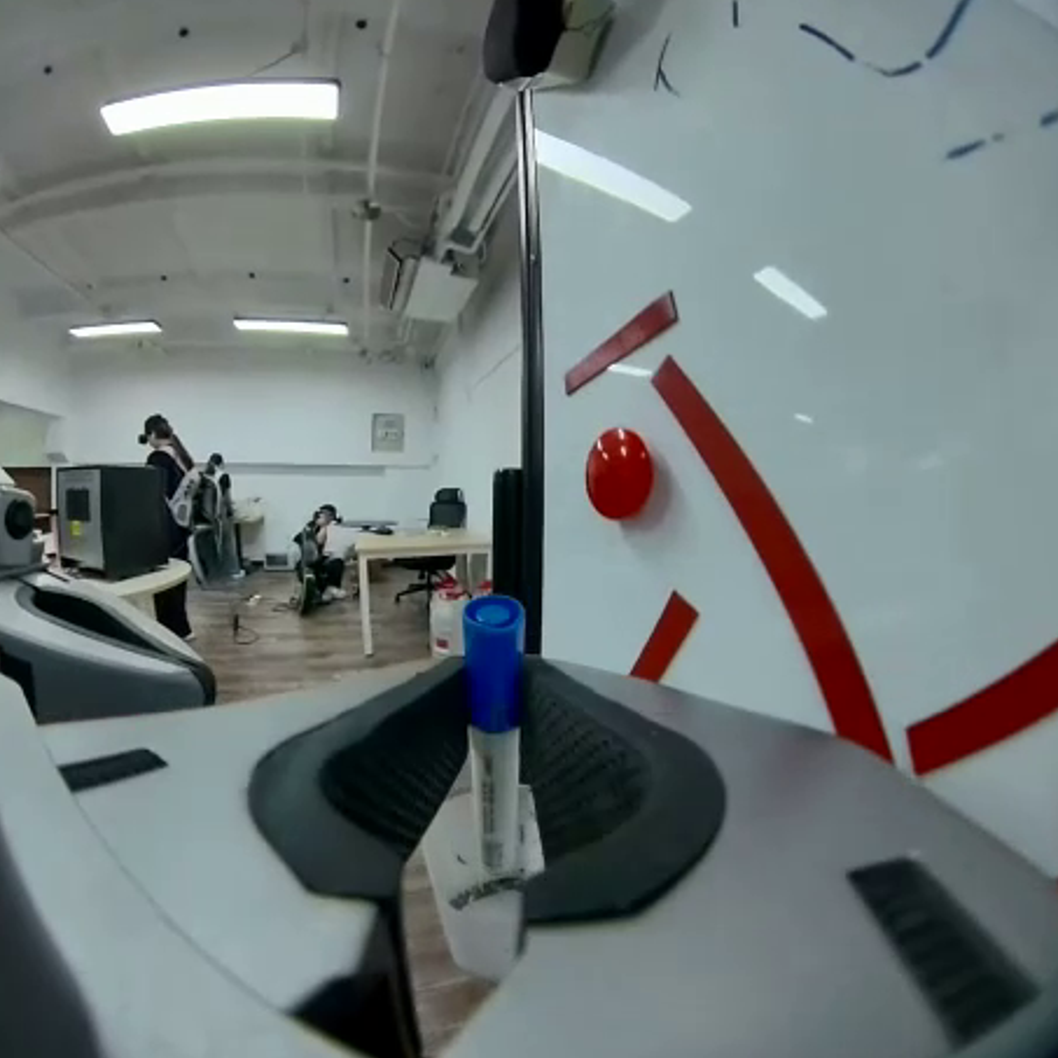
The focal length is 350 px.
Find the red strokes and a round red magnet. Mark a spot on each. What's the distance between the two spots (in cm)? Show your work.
Red strokes: at (769, 547), depth ≈ 6.7 cm
Round red magnet: at (617, 477), depth ≈ 10.6 cm
Gap across the image ≈ 2.9 cm
Depth gap = 10.6 - 6.7 = 3.9 cm
Distance = sqrt(gap across the image^2 + depth gap^2) = sqrt(2.9^2 + 3.9^2) = 4.9 cm
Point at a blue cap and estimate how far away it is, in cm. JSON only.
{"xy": [491, 666], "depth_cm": 9.9}
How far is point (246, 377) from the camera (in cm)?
389.3
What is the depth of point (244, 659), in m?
2.056
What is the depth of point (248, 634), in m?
2.464
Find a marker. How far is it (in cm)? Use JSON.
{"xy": [491, 790], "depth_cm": 10.9}
